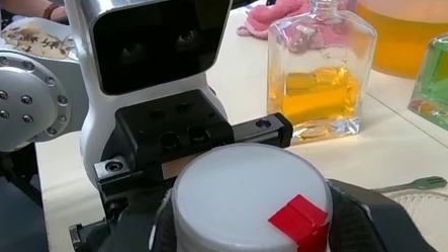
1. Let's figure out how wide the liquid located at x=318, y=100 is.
Around 9.3 centimetres, I'd say.
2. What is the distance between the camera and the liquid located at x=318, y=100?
It's about 40.3 centimetres away.
